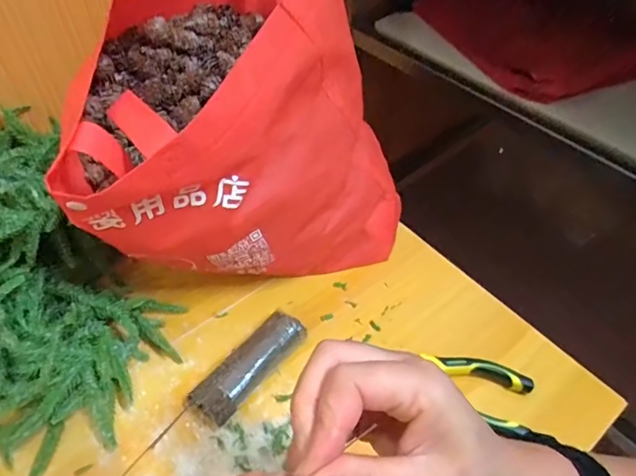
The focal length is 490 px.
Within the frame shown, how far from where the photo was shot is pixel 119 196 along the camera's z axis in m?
0.30

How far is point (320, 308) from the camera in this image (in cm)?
47.8

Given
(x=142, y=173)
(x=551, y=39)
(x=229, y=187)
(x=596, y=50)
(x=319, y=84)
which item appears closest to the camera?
(x=142, y=173)

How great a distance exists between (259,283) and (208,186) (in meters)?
0.17

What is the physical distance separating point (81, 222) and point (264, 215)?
0.434ft

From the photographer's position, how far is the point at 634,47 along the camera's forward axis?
0.51m

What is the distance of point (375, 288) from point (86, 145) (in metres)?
0.30

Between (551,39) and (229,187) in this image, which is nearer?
(229,187)

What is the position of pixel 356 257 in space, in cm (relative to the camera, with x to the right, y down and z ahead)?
(4.0, 2.0, 50.9)

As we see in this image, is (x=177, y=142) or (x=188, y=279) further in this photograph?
(x=188, y=279)

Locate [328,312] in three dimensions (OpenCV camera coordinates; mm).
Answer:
(10, 72, 475)

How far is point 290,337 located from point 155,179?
19.0 centimetres

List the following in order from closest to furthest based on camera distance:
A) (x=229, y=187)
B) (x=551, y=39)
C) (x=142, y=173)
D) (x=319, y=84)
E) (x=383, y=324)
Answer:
1. (x=142, y=173)
2. (x=229, y=187)
3. (x=319, y=84)
4. (x=383, y=324)
5. (x=551, y=39)

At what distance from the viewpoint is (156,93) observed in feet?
1.57

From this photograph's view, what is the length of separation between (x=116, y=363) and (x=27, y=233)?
0.14 m

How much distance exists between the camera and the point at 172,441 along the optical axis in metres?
0.39

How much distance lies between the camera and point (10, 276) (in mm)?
416

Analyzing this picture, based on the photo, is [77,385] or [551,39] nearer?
[77,385]

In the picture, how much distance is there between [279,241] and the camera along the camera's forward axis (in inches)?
16.98

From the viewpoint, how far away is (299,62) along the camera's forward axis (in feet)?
1.26

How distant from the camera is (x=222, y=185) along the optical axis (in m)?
0.36

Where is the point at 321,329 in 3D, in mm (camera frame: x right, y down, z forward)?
(3, 87, 463)

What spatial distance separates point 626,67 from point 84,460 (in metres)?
0.66
